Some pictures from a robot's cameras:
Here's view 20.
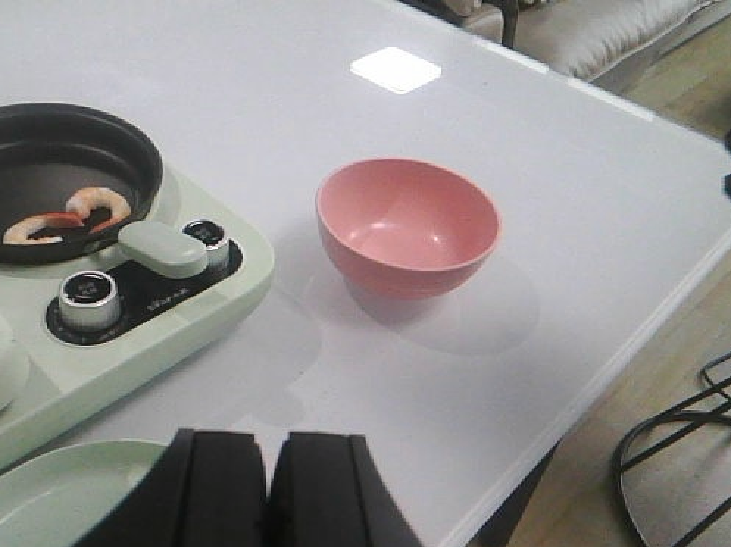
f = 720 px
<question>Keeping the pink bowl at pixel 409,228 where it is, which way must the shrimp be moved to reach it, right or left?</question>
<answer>Right</answer>
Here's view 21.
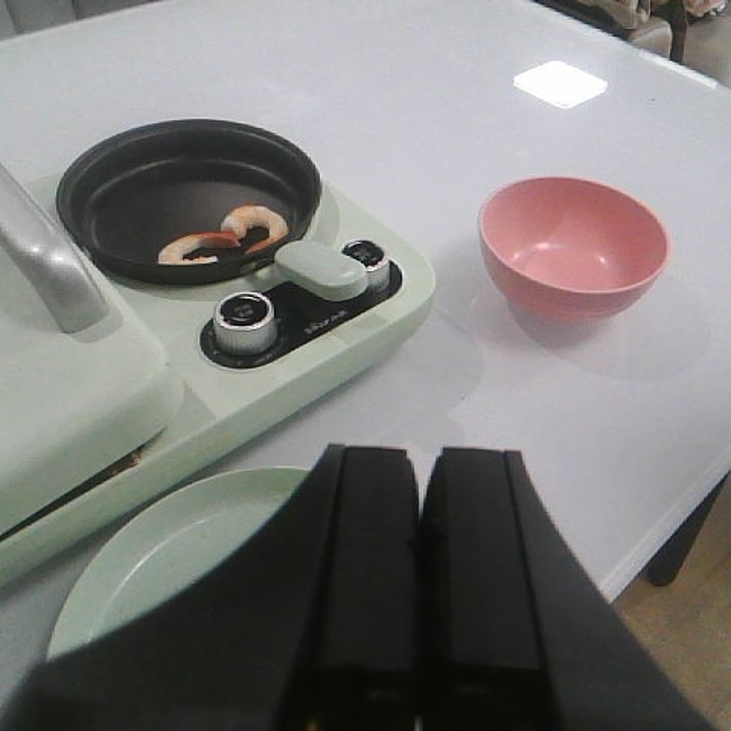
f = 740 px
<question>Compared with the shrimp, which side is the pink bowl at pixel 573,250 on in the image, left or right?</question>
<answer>Right</answer>
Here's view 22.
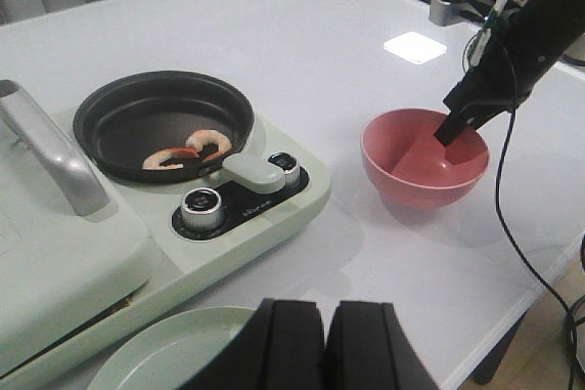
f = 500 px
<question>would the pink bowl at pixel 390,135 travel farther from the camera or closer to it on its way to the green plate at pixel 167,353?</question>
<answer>Closer</answer>
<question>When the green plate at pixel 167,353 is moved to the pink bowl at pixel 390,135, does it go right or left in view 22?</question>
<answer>Right</answer>
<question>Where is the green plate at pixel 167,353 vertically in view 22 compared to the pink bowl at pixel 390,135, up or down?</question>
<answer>Down</answer>
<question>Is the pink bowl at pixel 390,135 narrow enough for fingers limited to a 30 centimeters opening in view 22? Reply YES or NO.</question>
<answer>YES</answer>
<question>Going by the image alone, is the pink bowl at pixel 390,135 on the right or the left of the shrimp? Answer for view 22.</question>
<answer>Right</answer>
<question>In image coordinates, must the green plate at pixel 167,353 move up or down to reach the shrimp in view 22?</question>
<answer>Up</answer>
